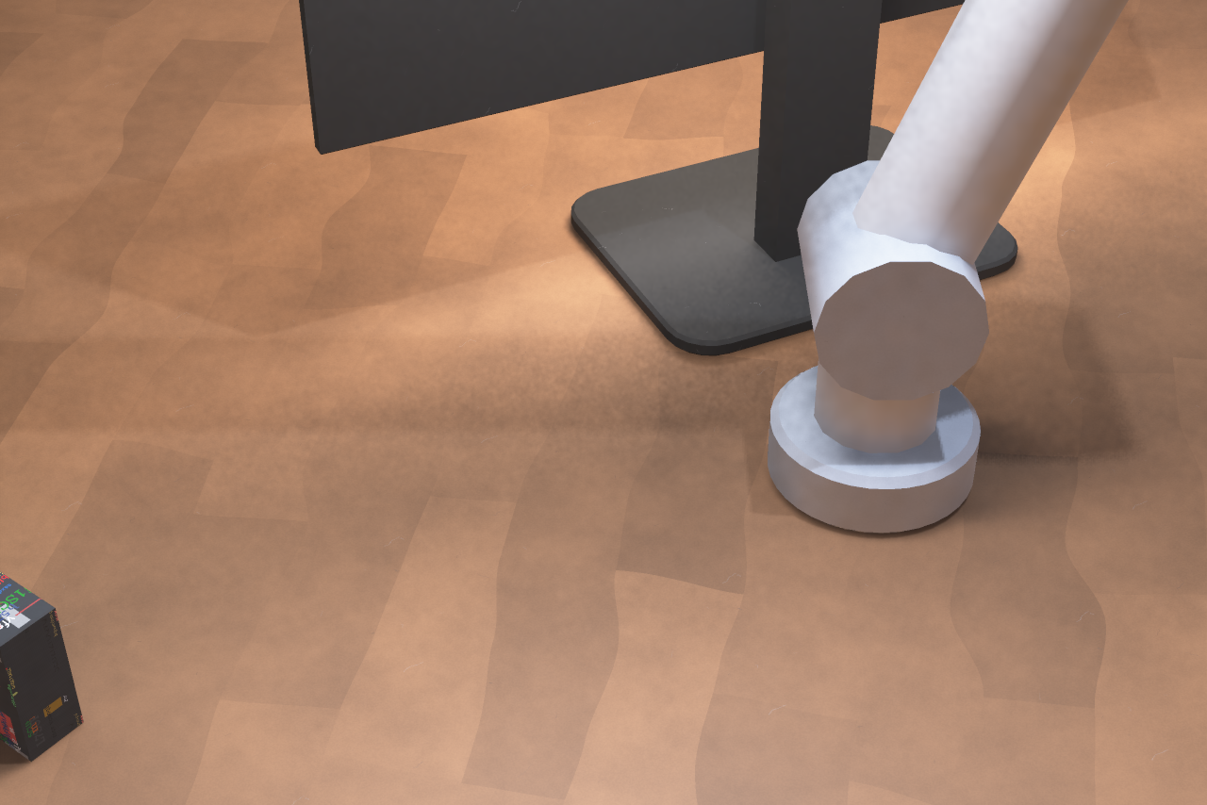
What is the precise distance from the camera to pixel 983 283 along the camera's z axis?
1081mm

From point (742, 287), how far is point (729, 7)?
0.507 ft

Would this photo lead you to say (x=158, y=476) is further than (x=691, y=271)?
No

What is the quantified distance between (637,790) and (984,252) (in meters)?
0.431

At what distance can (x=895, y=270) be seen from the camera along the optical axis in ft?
2.724

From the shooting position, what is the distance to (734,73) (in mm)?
1274

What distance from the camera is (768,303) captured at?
3.444ft

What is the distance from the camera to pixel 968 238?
838 mm

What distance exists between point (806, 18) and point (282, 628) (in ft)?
1.339

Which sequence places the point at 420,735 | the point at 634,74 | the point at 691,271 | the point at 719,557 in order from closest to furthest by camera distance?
1. the point at 420,735
2. the point at 719,557
3. the point at 634,74
4. the point at 691,271

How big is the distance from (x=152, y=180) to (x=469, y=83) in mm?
298

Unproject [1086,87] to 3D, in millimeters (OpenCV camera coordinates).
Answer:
(314, -205, 1257)

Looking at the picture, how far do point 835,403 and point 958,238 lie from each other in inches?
4.27

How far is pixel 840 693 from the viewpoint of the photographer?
83.7cm

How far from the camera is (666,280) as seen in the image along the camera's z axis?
1.067 metres

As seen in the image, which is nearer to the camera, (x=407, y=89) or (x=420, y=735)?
(x=420, y=735)

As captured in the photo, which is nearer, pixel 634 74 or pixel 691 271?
pixel 634 74

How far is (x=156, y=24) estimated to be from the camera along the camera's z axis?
4.369 feet

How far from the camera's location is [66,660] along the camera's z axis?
31.50 inches

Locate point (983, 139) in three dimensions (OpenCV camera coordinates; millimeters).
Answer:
(158, -110, 806)

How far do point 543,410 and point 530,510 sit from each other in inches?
3.06

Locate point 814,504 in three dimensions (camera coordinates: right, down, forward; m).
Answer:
(0.100, 0.049, 0.916)

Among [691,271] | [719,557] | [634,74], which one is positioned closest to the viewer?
[719,557]
